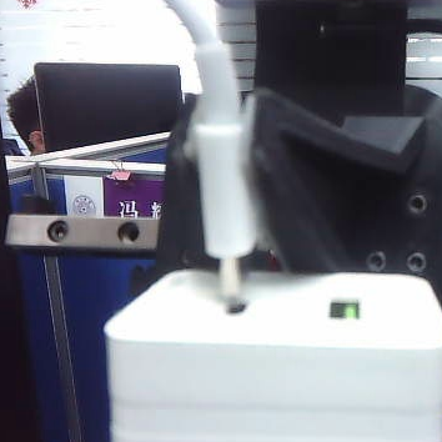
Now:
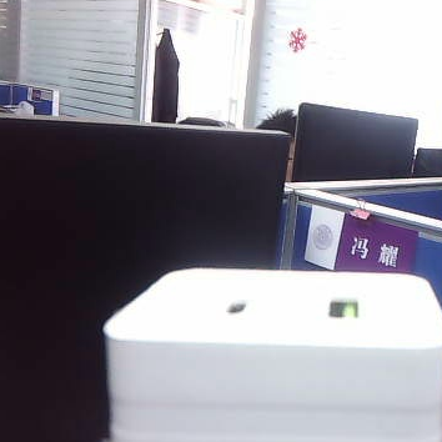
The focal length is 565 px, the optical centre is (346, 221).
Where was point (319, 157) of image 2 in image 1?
[70, 123]
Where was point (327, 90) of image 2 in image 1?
[77, 46]
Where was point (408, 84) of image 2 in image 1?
[167, 30]
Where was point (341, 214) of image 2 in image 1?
[99, 179]
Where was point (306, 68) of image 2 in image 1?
[46, 24]
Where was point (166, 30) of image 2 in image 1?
out of view
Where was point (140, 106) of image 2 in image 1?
out of view
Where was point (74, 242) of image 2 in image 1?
out of view
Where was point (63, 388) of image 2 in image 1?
out of view
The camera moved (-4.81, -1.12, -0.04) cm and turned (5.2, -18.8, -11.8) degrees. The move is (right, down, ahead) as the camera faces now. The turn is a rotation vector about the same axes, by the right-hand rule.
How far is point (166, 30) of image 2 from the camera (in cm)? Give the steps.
In image 1: out of view, so can't triangulate
Depth ≈ 263.2 cm
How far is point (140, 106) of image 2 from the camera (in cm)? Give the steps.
In image 1: out of view, so can't triangulate
Depth ≈ 273.9 cm
